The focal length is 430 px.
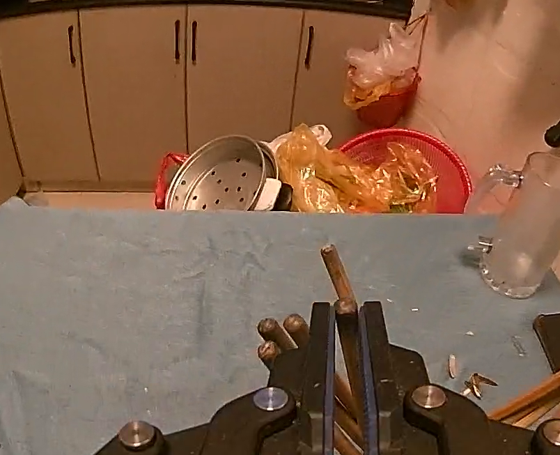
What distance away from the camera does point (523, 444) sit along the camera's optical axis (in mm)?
64

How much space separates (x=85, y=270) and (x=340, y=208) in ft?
1.657

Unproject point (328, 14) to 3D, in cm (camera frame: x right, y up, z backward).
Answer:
(13.3, 64.7, -118.6)

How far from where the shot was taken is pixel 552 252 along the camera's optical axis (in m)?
0.385

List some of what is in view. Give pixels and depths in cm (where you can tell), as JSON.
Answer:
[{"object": "metal steamer", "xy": [222, 180], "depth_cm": 85.7}, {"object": "red basket", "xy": [452, 166], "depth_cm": 81.9}, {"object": "glass mug", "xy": [535, 229]}]

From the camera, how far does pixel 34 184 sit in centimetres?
155.1

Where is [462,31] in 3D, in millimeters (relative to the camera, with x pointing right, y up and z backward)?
(426, 470, -880)

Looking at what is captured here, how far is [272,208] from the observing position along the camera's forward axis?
722 mm

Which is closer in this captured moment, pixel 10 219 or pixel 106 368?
pixel 106 368

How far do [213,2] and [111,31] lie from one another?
1.118 feet

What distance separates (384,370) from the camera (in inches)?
3.44

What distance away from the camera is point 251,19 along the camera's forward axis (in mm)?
1189

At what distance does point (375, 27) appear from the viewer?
1212mm

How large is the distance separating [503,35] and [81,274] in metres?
0.834

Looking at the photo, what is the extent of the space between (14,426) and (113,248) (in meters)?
0.217

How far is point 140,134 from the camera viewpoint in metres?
1.441

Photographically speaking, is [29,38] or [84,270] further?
[29,38]

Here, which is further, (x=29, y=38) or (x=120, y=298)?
(x=29, y=38)
